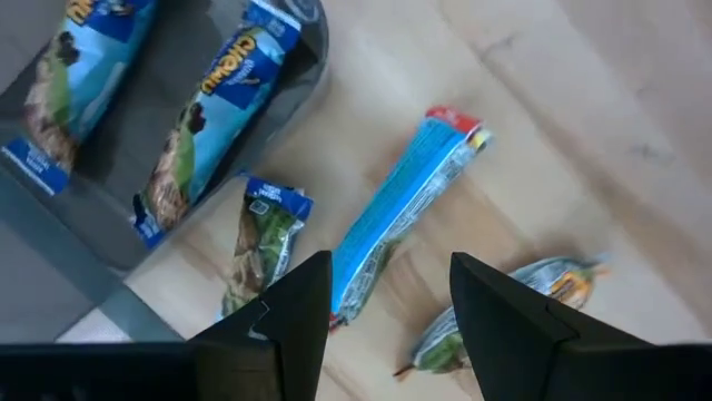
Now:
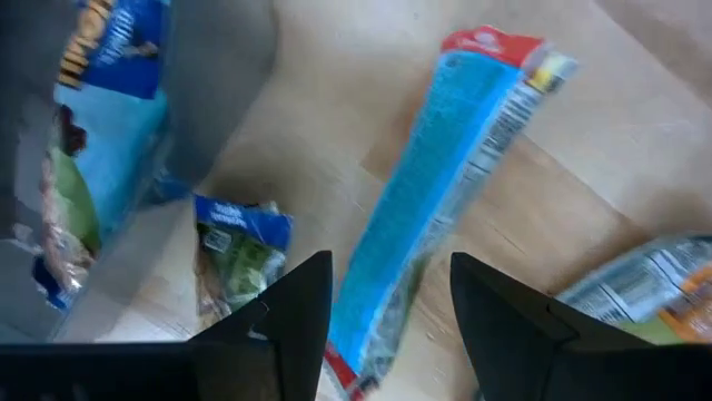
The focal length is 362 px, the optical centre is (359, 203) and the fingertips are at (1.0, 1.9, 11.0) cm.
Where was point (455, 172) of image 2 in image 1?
[421, 185]
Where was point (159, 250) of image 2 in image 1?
[214, 210]
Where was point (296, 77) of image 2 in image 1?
[334, 115]
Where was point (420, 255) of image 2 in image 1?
[391, 234]
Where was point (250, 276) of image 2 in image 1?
[279, 233]
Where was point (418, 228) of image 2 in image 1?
[392, 218]
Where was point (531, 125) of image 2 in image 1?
[469, 169]
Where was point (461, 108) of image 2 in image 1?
[429, 150]
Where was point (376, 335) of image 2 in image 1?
[353, 288]
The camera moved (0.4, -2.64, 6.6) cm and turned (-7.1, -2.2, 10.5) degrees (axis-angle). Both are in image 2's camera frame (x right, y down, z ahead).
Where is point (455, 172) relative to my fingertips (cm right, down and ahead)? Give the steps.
Same point in image 1: (421, 185)
Lens distortion: small
With the camera's turn undone = (421, 185) rotated by (7.1, 2.2, -10.5) degrees = (428, 127)
Shift in y = 127 - 172 = -45 px
Pixels from centre = 127 - 203 = -76 px
Depth = (focal length · move down - pixels from centre · move ahead) / shift = (362 · (-2.64) - (-76) · 6.6) / (-45) = (-955.68 - (-501.6)) / (-45) = -454.08 / (-45) = 10.1 cm
Right of the camera = (x - centre x) · depth / focal length = (455 - 359) · 10.1 / 362 = 2.7 cm
Down from the camera = (y - centre y) · depth / focal length = (172 - 203) · 10.1 / 362 = -0.9 cm
From the fingertips = (right, down, depth) - fingertips = (2.7, -0.9, 10.1) - (1.0, 1.9, 11.0) = (1.7, -2.8, -0.9) cm
Would the fingertips close on that exact spot? no
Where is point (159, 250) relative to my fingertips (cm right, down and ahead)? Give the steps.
Same point in image 1: (214, 210)
Lens distortion: small
With the camera's turn undone = (214, 210) rotated by (7.1, 2.2, -10.5) degrees = (229, 190)
Shift in x = 229 - 159 = 70 px
Pixels from centre = 229 - 359 = -130 px
Depth = (focal length · move right - pixels from centre · move ahead) / shift = (362 · 0.4 - (-130) · 6.6) / 70 = (144.8 - (-858)) / 70 = 1002.8 / 70 = 14.3 cm
Right of the camera = (x - centre x) · depth / focal length = (159 - 359) · 14.3 / 362 = -7.9 cm
Down from the camera = (y - centre y) · depth / focal length = (250 - 203) · 14.3 / 362 = 1.9 cm
From the fingertips = (right, down, depth) - fingertips = (-7.9, 1.9, 14.3) - (1.0, 1.9, 11.0) = (-8.9, 0.0, 3.3) cm
Would the fingertips close on that exact spot? no
